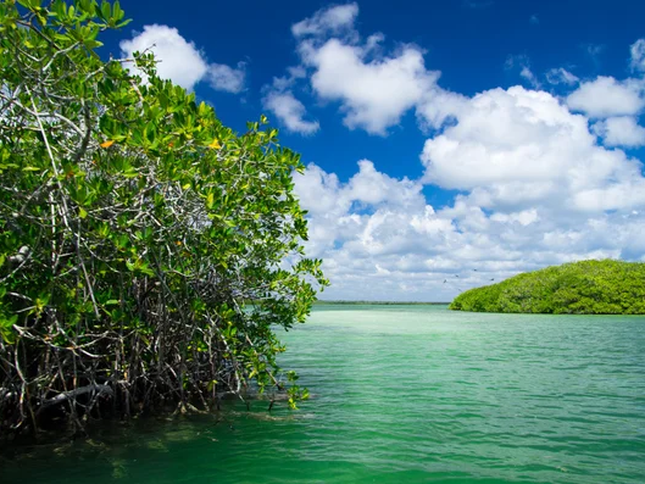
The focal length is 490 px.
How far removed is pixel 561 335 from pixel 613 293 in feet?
140

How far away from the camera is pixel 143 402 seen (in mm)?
7734

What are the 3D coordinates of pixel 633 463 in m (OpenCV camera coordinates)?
(3.85, 2.75, 6.07)

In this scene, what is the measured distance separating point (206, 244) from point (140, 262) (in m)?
1.76

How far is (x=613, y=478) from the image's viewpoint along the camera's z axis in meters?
5.58

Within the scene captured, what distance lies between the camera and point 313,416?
838cm

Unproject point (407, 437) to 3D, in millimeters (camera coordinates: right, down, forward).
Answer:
(1249, 2855, 7222)

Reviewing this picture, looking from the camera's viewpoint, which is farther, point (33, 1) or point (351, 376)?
point (351, 376)

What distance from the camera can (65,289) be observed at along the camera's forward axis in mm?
5413

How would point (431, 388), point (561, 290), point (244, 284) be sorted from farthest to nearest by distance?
point (561, 290)
point (431, 388)
point (244, 284)

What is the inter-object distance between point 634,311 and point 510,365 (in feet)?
187

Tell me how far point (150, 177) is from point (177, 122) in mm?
695

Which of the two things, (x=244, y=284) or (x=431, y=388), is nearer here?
(x=244, y=284)

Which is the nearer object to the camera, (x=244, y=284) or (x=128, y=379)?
(x=128, y=379)

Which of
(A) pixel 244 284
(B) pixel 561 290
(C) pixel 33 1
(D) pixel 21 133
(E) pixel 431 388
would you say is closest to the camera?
(C) pixel 33 1

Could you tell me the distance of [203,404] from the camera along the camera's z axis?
8.50m

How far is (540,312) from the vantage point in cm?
7176

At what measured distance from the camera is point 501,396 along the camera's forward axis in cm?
1027

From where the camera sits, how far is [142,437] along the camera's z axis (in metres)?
6.77

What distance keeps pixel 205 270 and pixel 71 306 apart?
1995 millimetres

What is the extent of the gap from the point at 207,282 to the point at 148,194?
80.9 inches

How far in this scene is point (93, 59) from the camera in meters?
5.19

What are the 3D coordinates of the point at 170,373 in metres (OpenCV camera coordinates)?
(-2.52, 2.18, 8.21)
